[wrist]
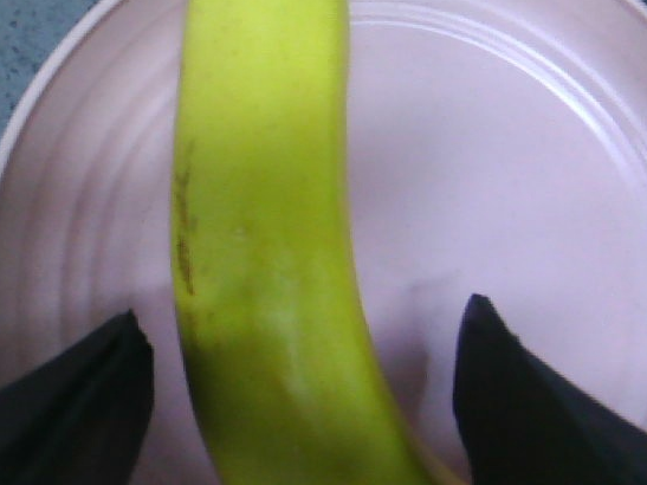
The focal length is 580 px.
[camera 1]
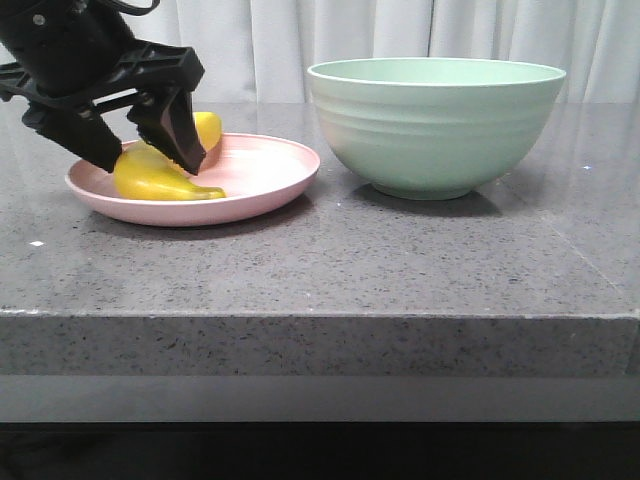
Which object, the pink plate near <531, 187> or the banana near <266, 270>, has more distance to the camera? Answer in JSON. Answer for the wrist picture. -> {"result": "pink plate"}
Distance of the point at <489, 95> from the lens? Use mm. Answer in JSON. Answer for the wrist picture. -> {"result_mm": 164}
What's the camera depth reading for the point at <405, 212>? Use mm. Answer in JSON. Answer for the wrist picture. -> {"result_mm": 156}
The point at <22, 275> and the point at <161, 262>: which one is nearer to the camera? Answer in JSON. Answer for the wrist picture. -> {"result": "point at <22, 275>"}
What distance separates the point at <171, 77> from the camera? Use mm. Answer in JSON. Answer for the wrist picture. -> {"result_mm": 140}
